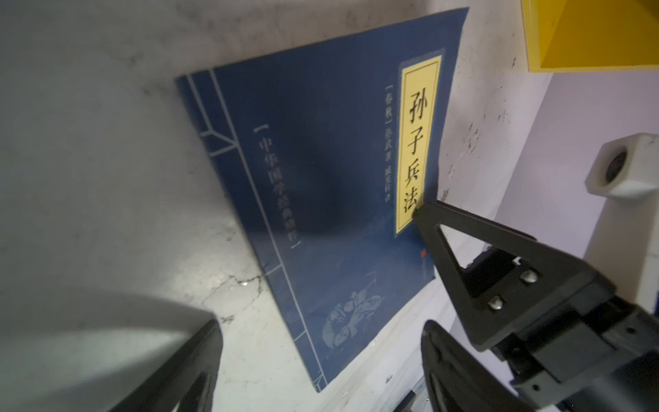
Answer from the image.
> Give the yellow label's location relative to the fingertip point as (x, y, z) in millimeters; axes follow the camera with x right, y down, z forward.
46, -106, 16
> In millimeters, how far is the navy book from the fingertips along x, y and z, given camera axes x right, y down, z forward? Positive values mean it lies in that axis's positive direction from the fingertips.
-1, -80, -5
